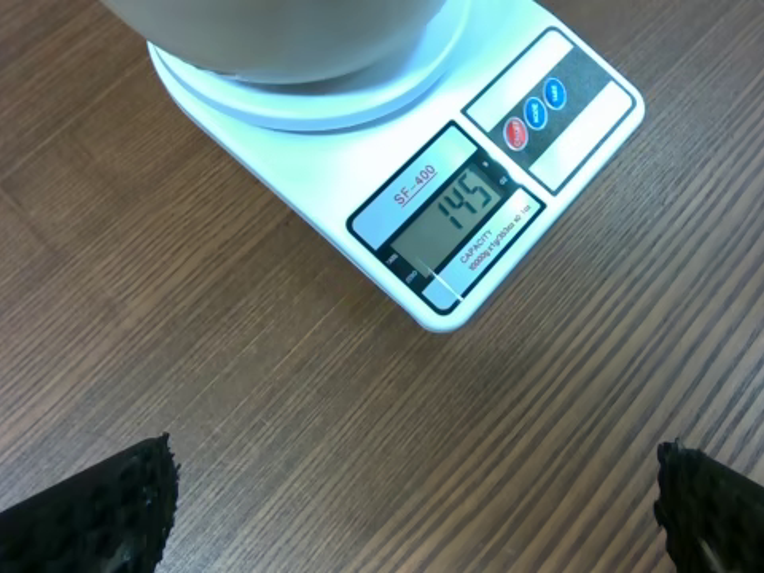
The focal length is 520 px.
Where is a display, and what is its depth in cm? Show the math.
Location: (467, 199)
Edge pixels: (430, 203), (465, 237)
Size in pixels = √((465 - 430)² + (237 - 203)²) = 49 px
Physical size ≈ 2.0 cm
Depth = focal length · physical size / size in pixels = 520 · 2.0 / 49 = 21.2 cm
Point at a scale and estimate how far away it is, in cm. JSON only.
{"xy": [432, 153], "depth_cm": 21.8}
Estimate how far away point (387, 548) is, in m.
0.194
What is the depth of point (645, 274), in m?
0.233
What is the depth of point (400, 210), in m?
0.211
